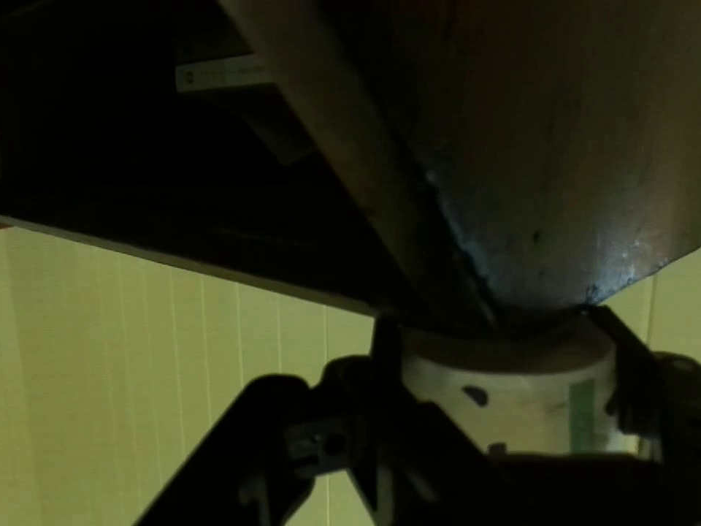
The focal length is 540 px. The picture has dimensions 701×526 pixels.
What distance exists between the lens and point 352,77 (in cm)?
7.7

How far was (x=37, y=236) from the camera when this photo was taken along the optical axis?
3.704 ft

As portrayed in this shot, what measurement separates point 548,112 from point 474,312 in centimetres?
4.7

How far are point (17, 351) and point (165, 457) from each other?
23.85 inches

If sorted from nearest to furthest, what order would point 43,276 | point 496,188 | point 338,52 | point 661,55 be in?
point 338,52
point 496,188
point 661,55
point 43,276

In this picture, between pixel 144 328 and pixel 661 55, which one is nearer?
pixel 661 55

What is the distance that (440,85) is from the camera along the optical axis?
87 millimetres

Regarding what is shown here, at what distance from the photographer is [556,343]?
0.440 ft

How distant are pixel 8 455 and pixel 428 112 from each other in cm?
154.5

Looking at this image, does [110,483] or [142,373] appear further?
[110,483]

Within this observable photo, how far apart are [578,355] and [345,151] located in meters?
0.080

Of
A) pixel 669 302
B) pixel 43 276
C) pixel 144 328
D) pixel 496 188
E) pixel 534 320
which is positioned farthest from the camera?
pixel 43 276

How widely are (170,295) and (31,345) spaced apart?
631mm

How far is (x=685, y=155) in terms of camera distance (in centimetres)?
22.0

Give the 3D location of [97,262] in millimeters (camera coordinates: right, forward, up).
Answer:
(-434, 969, 0)

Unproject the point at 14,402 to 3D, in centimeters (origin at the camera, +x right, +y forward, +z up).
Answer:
(-77.2, 131.0, -32.2)

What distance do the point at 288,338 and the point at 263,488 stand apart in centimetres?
56.5

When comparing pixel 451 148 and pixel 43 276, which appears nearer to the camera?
pixel 451 148

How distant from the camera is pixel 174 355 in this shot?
2.772 feet

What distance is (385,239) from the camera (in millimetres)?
108

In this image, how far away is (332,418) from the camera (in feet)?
0.382

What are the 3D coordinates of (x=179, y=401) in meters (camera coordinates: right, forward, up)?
(-0.262, 0.856, -0.215)

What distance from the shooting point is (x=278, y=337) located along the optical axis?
669 millimetres
